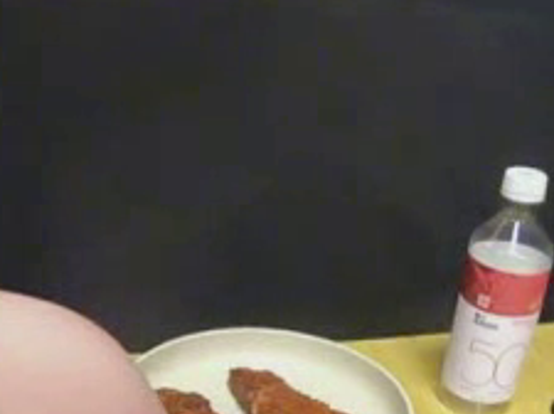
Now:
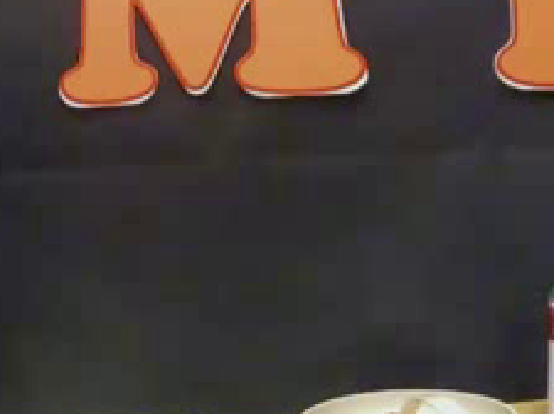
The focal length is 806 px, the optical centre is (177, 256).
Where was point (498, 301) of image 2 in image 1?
[387, 202]
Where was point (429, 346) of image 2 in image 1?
[284, 252]
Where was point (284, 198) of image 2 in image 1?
[99, 46]
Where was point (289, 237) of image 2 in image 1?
[102, 101]
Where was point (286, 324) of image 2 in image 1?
[92, 216]
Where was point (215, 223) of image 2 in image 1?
[0, 77]
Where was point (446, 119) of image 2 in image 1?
out of view
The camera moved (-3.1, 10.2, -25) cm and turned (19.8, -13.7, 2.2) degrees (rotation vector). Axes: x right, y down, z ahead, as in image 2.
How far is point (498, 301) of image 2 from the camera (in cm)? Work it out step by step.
Same point in image 1: (387, 202)
Lens distortion: too large to triangulate
Depth by eye ≈ 83.8 cm
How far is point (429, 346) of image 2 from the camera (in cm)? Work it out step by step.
Same point in image 1: (284, 252)
Lens distortion: too large to triangulate
Depth by eye ≈ 85.0 cm
